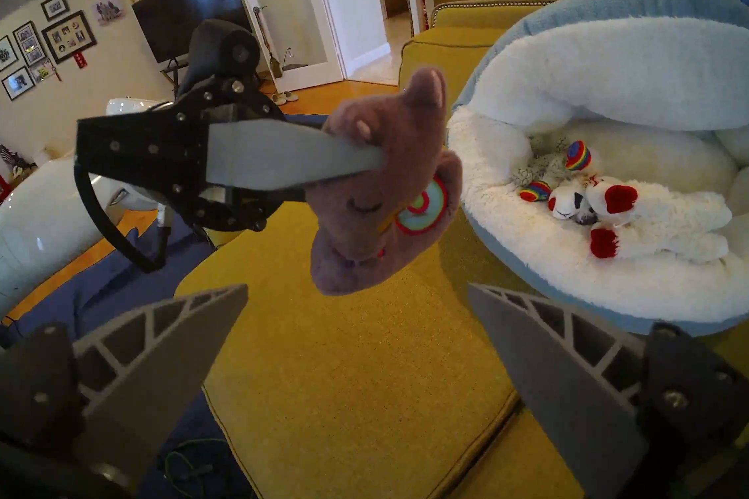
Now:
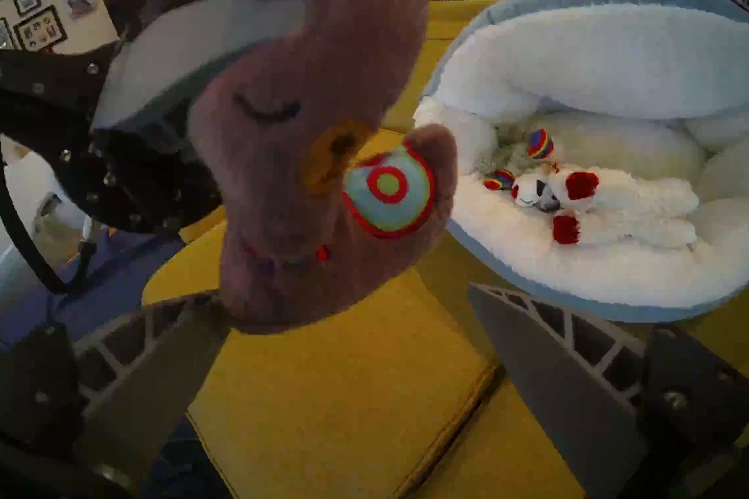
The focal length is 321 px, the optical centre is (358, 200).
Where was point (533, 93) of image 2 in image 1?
[568, 102]
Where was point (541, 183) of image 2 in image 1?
[578, 195]
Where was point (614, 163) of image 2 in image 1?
[649, 175]
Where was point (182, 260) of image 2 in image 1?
[213, 264]
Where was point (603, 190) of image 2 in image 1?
[642, 204]
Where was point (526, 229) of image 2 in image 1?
[563, 242]
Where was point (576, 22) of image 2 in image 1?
[613, 34]
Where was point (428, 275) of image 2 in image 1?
[460, 285]
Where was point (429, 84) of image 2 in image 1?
[463, 93]
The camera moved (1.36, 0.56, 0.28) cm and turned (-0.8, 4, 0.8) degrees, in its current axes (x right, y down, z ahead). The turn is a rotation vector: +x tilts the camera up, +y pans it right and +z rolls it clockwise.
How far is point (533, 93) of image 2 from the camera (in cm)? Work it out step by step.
Match in image 1: (568, 102)
Lens distortion: too large to triangulate
Estimated depth ≈ 39.7 cm
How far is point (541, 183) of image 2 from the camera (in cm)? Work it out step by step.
Match in image 1: (578, 195)
Lens distortion: too large to triangulate
Estimated depth ≈ 33.9 cm
